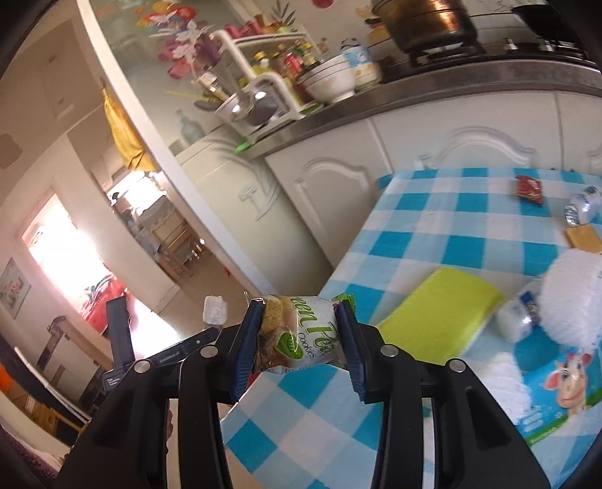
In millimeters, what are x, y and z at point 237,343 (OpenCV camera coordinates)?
(-24, 38, 80)

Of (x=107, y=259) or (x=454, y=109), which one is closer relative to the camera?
(x=454, y=109)

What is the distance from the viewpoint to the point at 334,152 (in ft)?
1.85

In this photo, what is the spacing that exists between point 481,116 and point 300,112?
418 mm

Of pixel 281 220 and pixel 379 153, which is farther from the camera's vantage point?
pixel 281 220

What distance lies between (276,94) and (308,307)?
59.7 cm

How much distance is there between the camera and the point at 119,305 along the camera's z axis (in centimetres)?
20.7

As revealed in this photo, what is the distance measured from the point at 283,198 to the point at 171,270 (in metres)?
2.22

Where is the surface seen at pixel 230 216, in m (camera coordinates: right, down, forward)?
(-0.245, -0.097, 0.775)

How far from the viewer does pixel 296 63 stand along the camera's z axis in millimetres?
556

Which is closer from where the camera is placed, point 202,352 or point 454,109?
point 202,352

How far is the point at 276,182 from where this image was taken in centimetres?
87.2

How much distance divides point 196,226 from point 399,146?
2.307ft

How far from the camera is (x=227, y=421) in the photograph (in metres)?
0.22

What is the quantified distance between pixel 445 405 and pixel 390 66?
3.251ft

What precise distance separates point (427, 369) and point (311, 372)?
20.0cm

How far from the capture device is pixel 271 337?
0.313ft

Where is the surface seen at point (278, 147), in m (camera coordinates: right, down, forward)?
(-0.068, -0.294, 0.663)

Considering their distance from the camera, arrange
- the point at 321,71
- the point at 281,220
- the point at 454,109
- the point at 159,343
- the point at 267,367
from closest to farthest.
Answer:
the point at 267,367 < the point at 454,109 < the point at 321,71 < the point at 281,220 < the point at 159,343

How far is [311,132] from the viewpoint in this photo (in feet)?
1.78

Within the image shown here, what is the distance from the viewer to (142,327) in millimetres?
2199

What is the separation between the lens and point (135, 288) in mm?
2068

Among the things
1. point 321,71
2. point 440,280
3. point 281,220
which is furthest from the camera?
point 281,220
